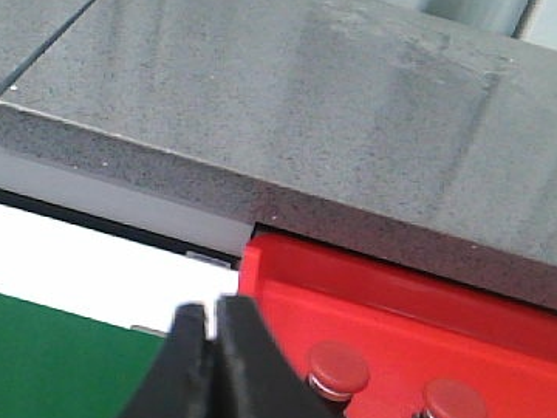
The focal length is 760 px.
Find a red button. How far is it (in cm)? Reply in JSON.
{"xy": [339, 369], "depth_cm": 43.5}
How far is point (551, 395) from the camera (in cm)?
57.2
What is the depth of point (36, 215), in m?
0.626
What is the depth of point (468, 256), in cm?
56.9
